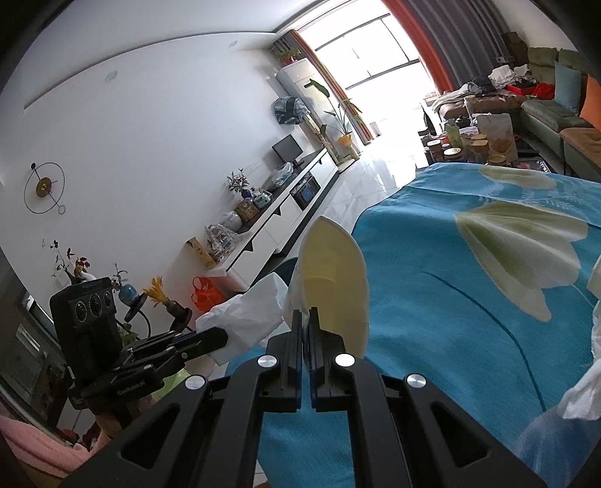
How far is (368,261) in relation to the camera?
0.241 metres

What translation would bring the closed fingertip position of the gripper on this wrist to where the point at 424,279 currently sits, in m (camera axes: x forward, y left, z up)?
(0.054, -0.107, 0.019)

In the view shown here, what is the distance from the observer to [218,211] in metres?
1.856

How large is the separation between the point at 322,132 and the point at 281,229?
1.667 meters

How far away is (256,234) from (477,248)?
5.528 ft

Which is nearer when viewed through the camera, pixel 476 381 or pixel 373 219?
pixel 476 381

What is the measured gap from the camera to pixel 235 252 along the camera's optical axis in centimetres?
165.2

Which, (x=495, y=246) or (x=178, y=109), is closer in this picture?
(x=495, y=246)

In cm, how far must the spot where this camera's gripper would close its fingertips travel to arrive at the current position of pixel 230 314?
10.0

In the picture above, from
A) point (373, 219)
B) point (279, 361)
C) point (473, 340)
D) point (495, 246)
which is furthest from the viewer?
point (373, 219)

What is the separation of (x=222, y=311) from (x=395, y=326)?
0.501ft

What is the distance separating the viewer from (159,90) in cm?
141.1

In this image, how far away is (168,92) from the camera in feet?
4.866

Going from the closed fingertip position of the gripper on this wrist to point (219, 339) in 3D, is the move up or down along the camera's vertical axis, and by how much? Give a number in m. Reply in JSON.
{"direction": "down", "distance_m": 0.040}

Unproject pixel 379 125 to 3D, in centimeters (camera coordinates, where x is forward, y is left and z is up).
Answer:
(311.7, -124.0, 215.8)

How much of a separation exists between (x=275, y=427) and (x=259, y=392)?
12.2 centimetres

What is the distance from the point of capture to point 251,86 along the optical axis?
2.223 m

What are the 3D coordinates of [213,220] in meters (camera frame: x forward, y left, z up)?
(1.818, 0.743, 0.323)

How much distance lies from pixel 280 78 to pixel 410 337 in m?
3.519

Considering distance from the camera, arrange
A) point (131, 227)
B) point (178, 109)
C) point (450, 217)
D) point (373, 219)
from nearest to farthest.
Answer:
point (450, 217) → point (373, 219) → point (131, 227) → point (178, 109)

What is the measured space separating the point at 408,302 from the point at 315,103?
10.458 feet

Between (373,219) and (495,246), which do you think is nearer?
(495,246)

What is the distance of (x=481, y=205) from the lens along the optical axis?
0.191 meters

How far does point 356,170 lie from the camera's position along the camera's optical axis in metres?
2.576

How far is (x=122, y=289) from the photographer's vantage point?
1073 mm

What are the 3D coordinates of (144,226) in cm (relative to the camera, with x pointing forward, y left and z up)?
(140.8, 117.4, 24.7)

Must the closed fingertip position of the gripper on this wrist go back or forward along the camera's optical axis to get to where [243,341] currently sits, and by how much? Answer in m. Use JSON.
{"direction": "forward", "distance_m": 0.071}
